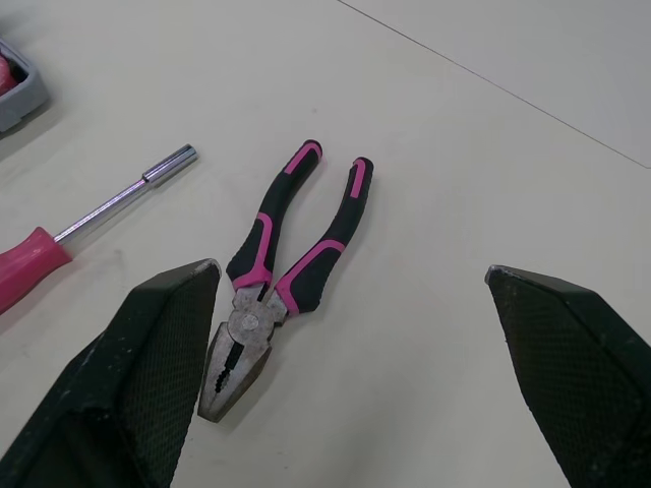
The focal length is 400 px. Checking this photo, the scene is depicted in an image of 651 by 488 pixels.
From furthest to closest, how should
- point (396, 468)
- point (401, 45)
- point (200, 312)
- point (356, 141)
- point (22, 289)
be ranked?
point (401, 45), point (356, 141), point (22, 289), point (396, 468), point (200, 312)

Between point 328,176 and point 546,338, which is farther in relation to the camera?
point 328,176

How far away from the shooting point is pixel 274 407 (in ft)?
0.569

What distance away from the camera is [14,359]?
0.178 metres

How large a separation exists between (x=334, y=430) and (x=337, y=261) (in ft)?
0.261

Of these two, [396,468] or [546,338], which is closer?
[546,338]

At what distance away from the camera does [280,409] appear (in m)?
0.173

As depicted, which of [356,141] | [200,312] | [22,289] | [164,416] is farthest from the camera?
[356,141]

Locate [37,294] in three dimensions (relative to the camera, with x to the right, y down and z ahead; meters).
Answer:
(-0.141, 0.024, 0.191)

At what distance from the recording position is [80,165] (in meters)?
0.224

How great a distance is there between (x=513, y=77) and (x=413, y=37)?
0.078m

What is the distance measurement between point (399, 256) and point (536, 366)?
13.0 cm

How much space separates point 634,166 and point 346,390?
23.1cm

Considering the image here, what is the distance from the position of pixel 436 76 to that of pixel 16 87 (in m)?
0.263

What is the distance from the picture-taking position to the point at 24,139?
23.0 centimetres

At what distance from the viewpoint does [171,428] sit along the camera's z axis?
7.0 cm

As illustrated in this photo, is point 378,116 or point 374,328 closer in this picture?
point 374,328

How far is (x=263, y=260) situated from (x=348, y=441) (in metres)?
0.089

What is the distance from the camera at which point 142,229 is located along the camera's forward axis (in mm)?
209

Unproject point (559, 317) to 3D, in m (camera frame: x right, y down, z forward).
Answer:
(0.043, 0.013, 0.072)

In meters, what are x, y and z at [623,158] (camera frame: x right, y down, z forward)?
(0.191, -0.055, 0.250)

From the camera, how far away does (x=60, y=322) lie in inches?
7.31

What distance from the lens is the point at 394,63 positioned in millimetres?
277
